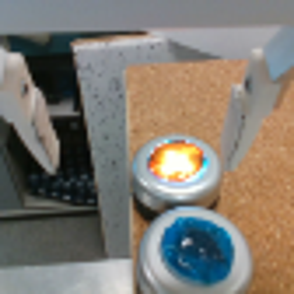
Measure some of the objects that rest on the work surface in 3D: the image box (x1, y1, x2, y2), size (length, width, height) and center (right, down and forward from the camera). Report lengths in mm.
1. silver round button: [133, 133, 220, 214], [63, 62, 42], [22, 26, 279] mm

